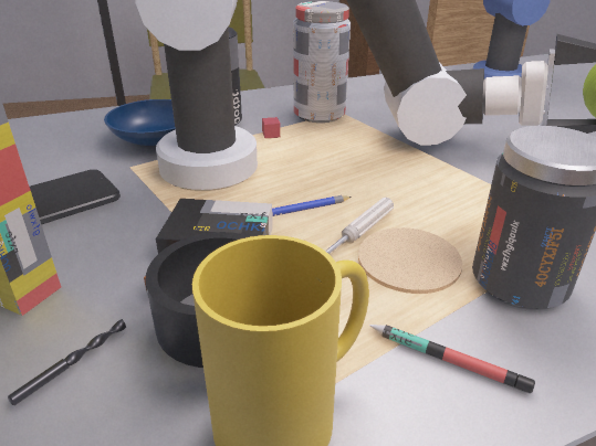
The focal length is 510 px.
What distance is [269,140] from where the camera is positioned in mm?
655

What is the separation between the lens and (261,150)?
24.82 inches

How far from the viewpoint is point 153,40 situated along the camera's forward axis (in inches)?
80.64

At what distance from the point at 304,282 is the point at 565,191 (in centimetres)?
18.7

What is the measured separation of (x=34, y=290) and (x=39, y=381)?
8.7cm

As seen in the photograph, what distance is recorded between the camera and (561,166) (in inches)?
12.85

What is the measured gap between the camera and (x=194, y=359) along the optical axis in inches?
13.51

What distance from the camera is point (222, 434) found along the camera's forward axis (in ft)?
0.904

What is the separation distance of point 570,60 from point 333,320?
45.6cm

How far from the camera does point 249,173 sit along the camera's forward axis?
1.844 feet

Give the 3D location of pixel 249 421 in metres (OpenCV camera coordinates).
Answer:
(-0.024, 0.098, 0.255)

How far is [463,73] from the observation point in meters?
0.587

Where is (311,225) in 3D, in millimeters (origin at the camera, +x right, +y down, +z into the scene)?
(13, 3, 491)

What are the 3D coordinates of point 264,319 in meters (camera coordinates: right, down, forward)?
(-0.020, 0.058, 0.309)

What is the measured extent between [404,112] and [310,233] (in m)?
0.208

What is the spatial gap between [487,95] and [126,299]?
1.455 ft

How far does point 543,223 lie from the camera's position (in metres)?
0.346
